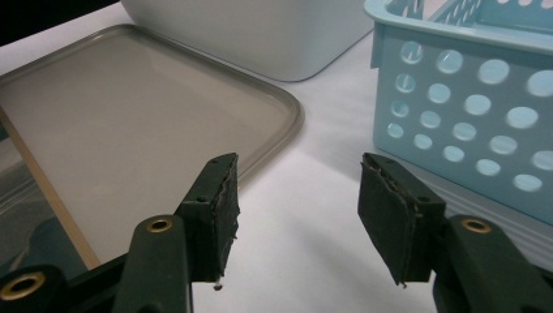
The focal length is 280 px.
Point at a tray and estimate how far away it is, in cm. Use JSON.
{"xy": [125, 108], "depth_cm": 24.1}
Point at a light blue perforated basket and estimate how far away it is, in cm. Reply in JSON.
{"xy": [463, 115], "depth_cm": 12.1}
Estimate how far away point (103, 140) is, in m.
0.217
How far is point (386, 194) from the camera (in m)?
0.082
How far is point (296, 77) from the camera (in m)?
0.228
